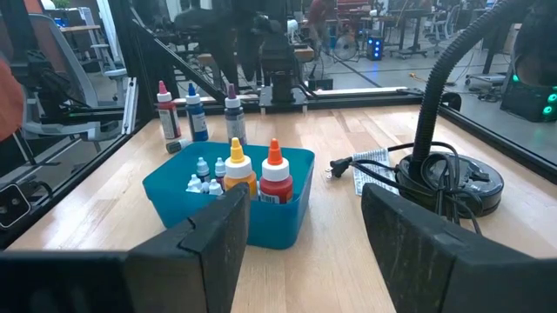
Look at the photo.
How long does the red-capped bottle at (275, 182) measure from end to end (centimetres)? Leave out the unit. 6
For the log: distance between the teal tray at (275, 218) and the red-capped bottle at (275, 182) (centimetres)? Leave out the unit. 4
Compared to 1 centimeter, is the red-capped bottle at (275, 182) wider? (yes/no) Yes.
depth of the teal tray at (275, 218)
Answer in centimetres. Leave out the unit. 28
